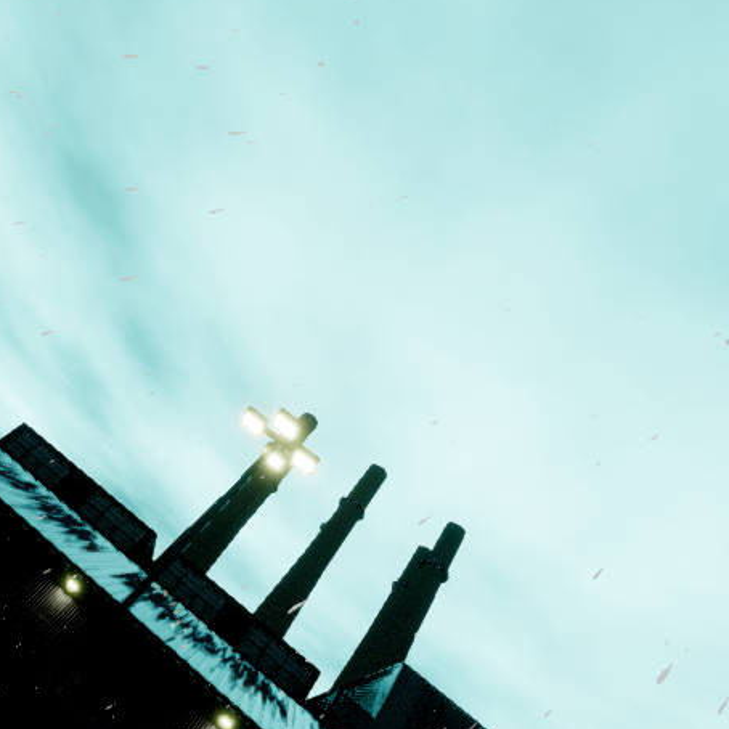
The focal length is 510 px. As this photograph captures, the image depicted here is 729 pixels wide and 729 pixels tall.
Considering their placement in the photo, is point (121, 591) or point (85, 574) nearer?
point (85, 574)

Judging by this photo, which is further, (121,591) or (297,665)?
(297,665)

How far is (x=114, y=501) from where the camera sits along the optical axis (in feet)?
93.2

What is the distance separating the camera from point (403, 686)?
18.1m

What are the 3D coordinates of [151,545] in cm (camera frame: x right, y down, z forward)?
(-1264, 1076, 2846)

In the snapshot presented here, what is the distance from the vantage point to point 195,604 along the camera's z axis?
87.5 ft

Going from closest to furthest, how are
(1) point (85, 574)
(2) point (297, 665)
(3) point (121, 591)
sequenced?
(1) point (85, 574)
(3) point (121, 591)
(2) point (297, 665)

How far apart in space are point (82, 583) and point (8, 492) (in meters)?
6.07

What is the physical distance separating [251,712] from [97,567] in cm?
833

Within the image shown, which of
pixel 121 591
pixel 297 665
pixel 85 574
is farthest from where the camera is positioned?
pixel 297 665

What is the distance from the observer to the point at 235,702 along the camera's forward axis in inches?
680

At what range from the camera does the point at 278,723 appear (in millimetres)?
18654

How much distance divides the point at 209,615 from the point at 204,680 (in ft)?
33.5

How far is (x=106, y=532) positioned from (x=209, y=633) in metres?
9.21

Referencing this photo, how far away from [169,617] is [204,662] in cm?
291

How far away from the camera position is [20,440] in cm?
2880

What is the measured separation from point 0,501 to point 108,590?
5462mm

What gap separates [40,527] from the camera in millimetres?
18858

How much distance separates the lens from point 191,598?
1056 inches

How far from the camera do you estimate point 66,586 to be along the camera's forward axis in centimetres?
2241

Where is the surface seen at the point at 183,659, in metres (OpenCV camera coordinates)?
(-6.64, 10.81, 17.40)

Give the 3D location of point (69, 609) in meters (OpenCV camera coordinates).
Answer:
(-13.79, 11.48, 21.90)
